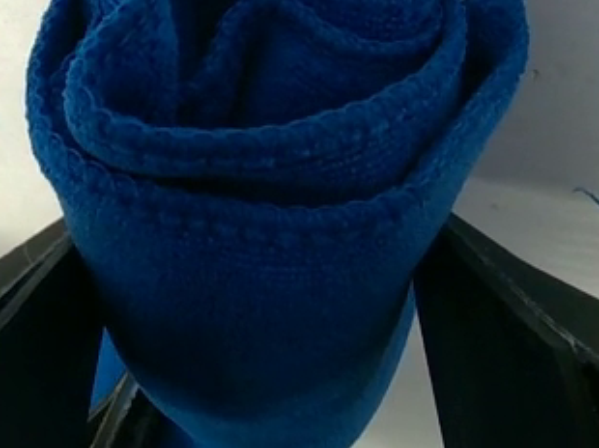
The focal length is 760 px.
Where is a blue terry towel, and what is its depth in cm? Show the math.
Location: (267, 87)
Opposite edges: (28, 94), (417, 261)
Apparent size = √((417 − 28)² + (261 − 94)²) = 423 px
Real size ≈ 5.5 cm
Distance from the camera = focal length × real size ÷ apparent size = 760 × 5.5 ÷ 423 = 9.9 cm
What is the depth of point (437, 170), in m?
0.090
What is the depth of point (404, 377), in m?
0.219
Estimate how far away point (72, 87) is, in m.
0.087
